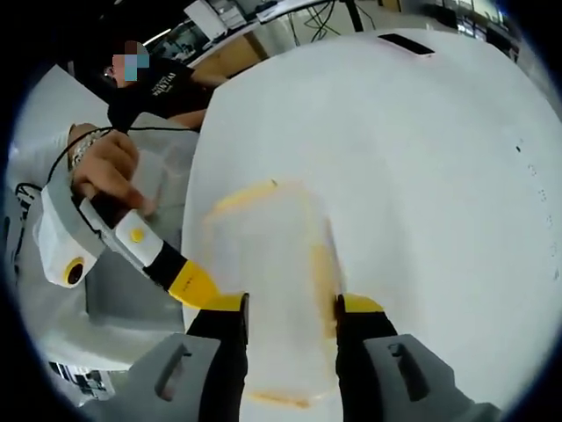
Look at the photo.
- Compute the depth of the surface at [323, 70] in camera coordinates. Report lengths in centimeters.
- 28.4 centimeters.
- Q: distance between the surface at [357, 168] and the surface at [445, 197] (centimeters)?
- 10.8 centimeters.
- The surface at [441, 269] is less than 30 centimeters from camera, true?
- Yep.
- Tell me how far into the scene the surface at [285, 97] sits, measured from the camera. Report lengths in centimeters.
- 29.4 centimeters.
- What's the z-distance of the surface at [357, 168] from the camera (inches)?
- 7.7 inches.
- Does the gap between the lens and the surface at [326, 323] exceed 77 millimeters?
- Yep.
